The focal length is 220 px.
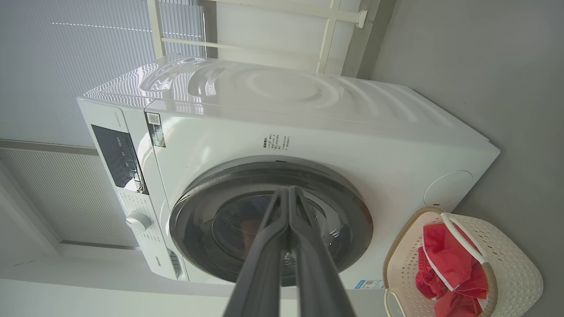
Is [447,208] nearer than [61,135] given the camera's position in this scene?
Yes

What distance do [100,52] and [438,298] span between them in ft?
5.986

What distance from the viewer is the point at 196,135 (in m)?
0.386

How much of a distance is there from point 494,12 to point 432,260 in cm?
58.5

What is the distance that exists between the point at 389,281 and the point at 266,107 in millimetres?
546

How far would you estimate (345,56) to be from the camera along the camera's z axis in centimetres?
121.1

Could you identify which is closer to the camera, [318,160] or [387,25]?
[318,160]

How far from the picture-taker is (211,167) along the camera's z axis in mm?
428

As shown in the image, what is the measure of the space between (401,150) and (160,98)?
0.467m

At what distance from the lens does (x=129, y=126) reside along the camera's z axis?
0.379 meters

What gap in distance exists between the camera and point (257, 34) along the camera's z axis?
3.714 ft

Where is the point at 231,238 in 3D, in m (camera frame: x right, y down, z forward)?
(-0.135, 0.170, 0.592)

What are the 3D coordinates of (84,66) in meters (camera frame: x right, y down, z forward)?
(-1.142, -0.647, 1.213)

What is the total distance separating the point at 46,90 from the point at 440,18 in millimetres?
2006

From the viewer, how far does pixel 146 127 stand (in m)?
0.378

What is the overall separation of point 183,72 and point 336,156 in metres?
0.466

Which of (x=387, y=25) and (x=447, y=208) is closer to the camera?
(x=447, y=208)

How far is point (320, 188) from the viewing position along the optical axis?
0.407 meters

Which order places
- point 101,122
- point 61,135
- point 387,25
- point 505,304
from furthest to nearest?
point 61,135, point 387,25, point 101,122, point 505,304

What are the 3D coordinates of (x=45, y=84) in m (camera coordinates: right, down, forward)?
(-1.408, -0.557, 1.226)

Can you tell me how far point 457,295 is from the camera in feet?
1.317

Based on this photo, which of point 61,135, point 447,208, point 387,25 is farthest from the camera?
point 61,135

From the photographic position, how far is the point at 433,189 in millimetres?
469
